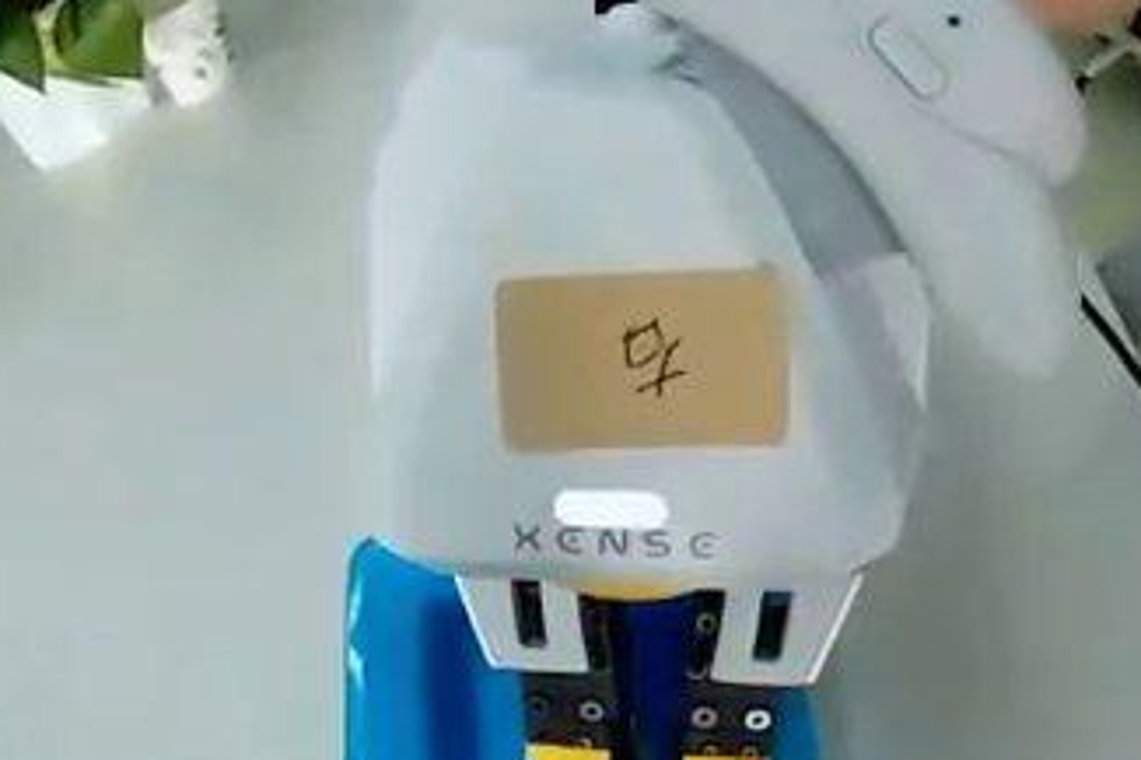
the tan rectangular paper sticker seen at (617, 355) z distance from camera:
6 centimeters.
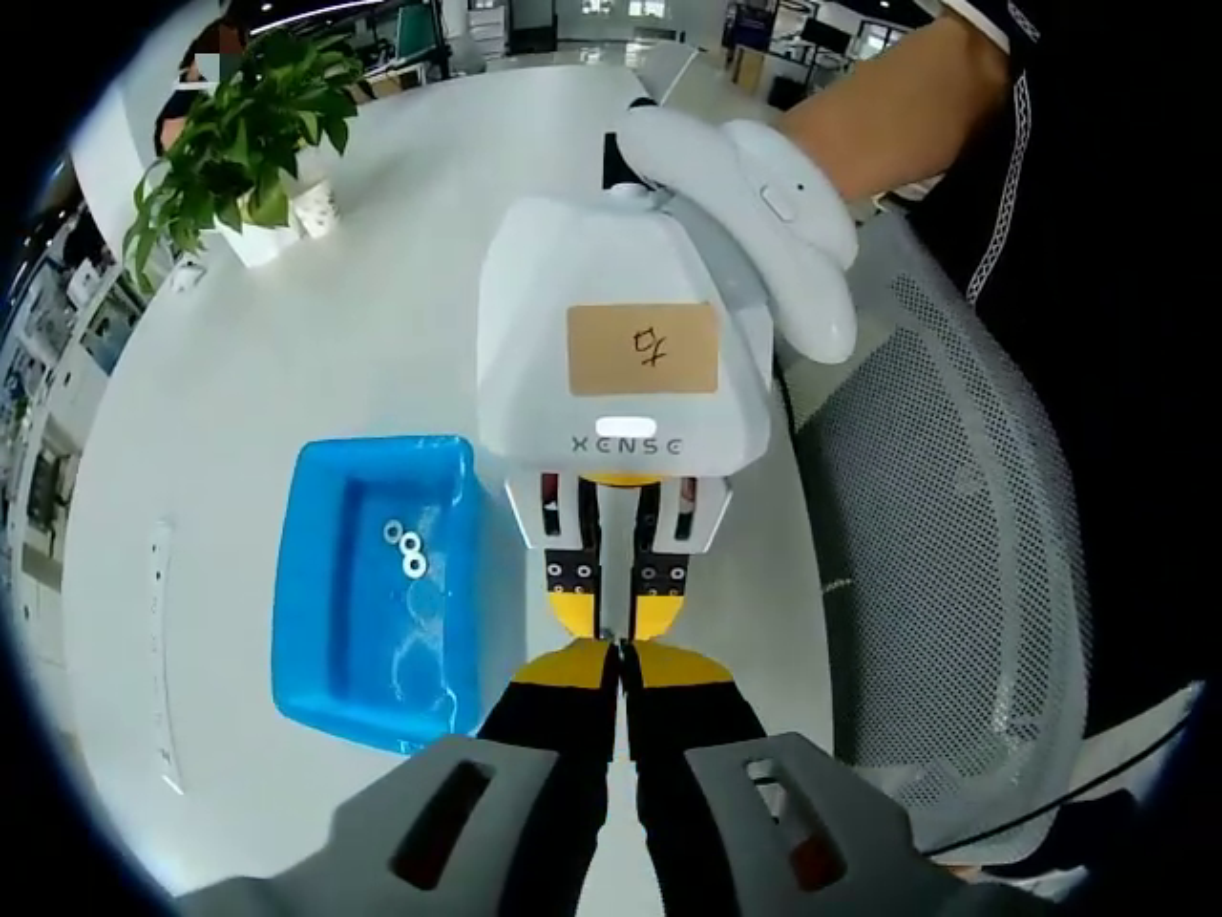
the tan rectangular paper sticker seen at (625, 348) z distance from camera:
7 centimeters.
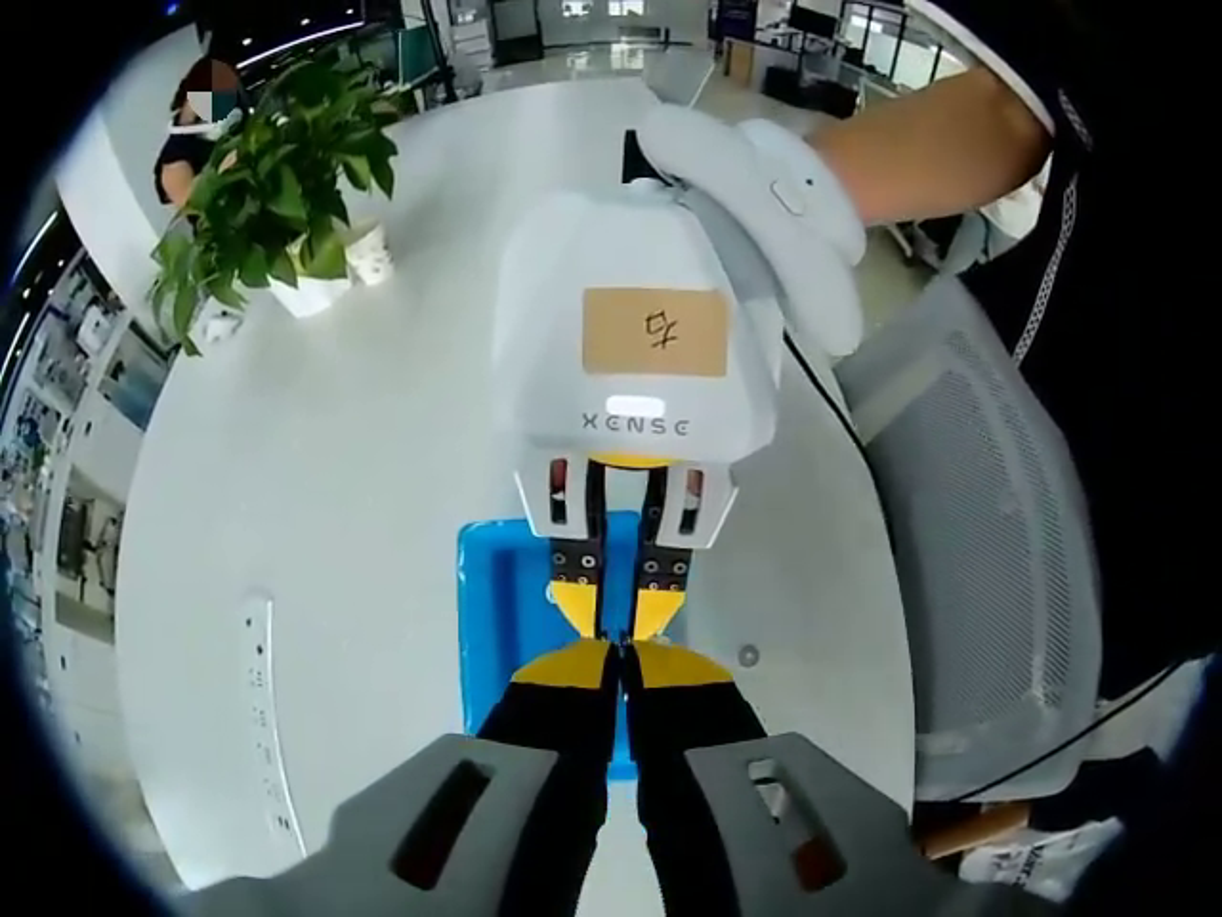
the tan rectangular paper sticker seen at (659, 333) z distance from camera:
7 centimeters.
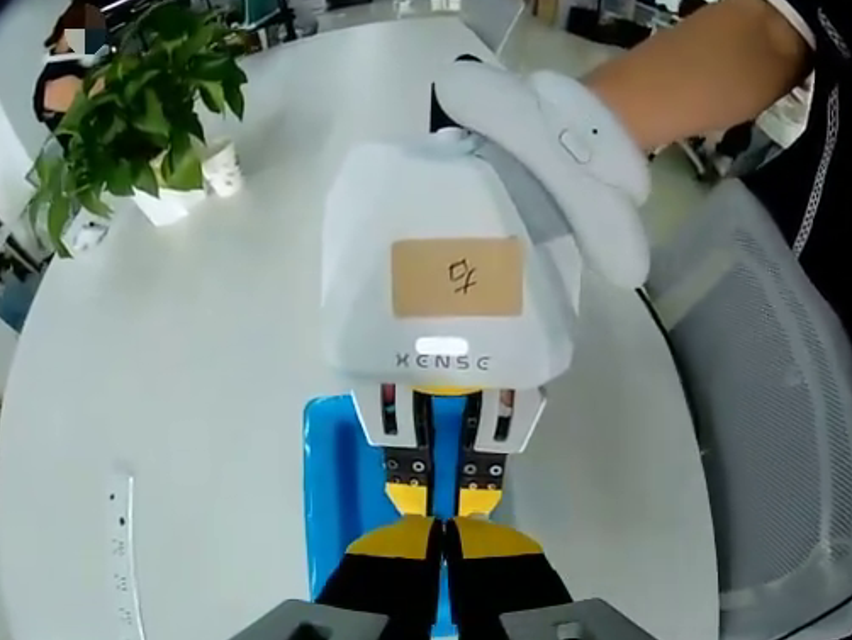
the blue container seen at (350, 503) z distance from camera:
26 centimeters.
